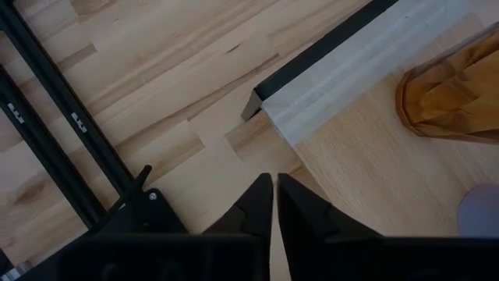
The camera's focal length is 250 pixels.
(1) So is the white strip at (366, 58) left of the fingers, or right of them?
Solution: right
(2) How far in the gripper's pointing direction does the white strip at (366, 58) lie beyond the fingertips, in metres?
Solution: 0.126
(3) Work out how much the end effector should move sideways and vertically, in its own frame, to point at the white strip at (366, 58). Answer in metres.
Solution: 0.086 right, then 0.050 up
